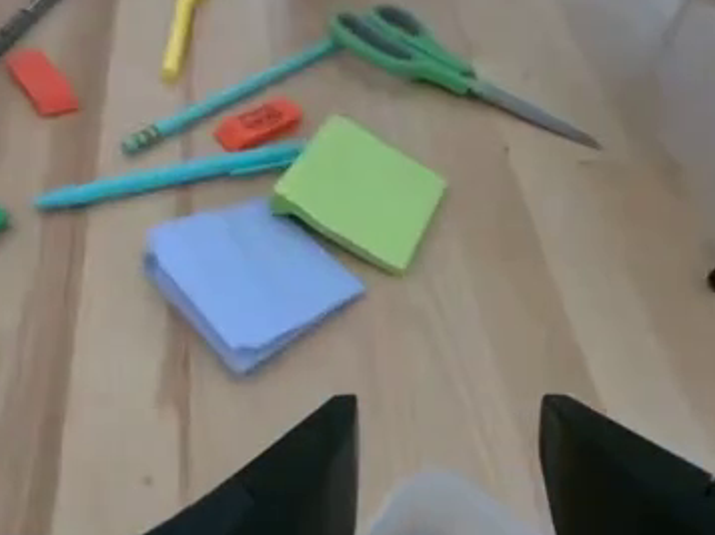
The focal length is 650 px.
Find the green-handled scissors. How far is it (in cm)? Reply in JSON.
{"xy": [385, 35], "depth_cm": 42.3}
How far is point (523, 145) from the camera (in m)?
0.407
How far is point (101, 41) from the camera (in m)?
0.385
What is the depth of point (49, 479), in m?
0.238
